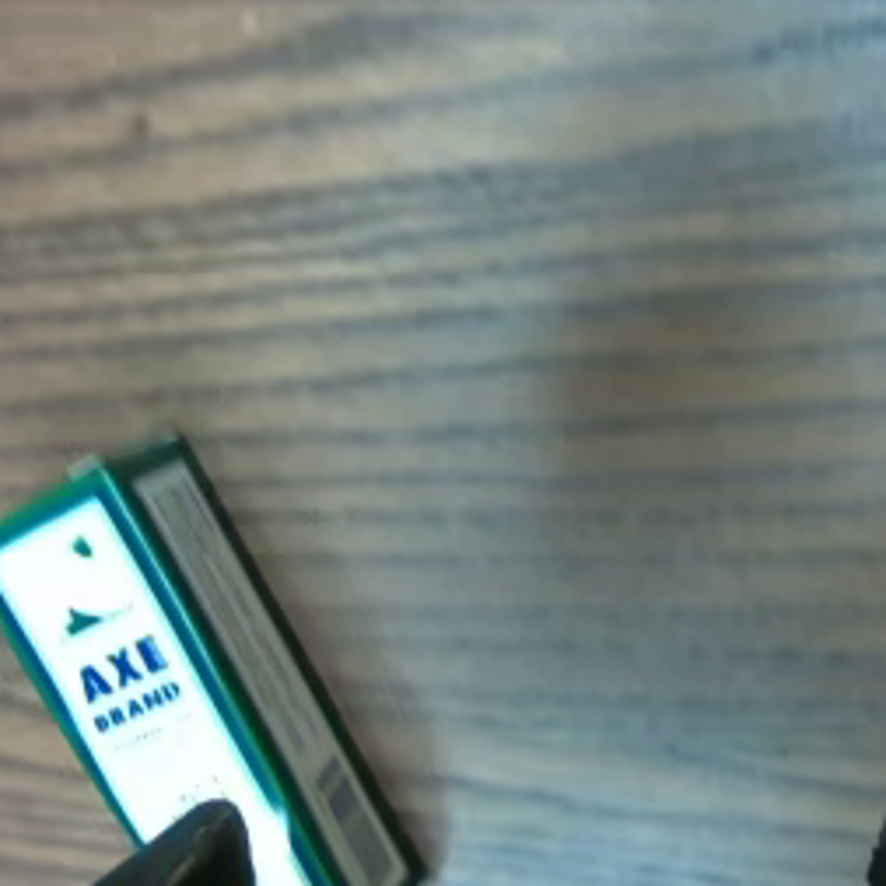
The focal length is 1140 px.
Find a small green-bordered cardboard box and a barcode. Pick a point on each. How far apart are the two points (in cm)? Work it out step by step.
Small green-bordered cardboard box: pixel (117, 576), depth ≈ 17.4 cm
Barcode: pixel (341, 793), depth ≈ 19.2 cm
Gap across the image ≈ 5.0 cm
Depth gap = 19.2 - 17.4 = 1.8 cm
Total distance = sqrt(gap across the image^2 + depth gap^2) = sqrt(5.0^2 + 1.8^2) = 5.3 cm
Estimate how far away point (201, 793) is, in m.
0.178
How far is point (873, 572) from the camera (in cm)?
18.4
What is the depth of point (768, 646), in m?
0.189
